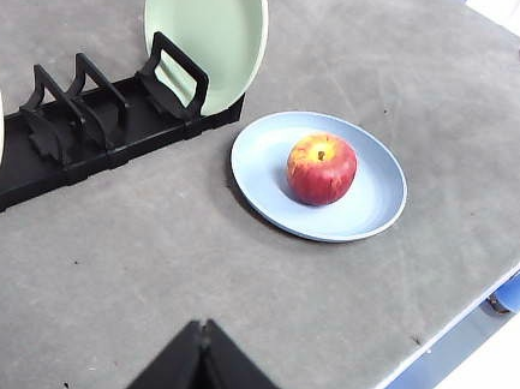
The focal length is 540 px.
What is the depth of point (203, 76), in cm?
61.0
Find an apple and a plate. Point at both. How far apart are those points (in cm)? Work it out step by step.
Apple: at (323, 168), depth: about 57.0 cm
Plate: at (372, 196), depth: about 62.0 cm
Difference across the image: about 7.2 cm
Depth difference = 62.0 - 57.0 = 5.0 cm
Straight-line distance = sqrt(difference across the image^2 + depth difference^2) = sqrt(7.2^2 + 5.0^2) = 8.8 cm
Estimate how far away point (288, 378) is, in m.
0.475
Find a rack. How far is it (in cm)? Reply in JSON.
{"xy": [49, 143], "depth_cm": 59.1}
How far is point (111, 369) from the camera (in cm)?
46.0
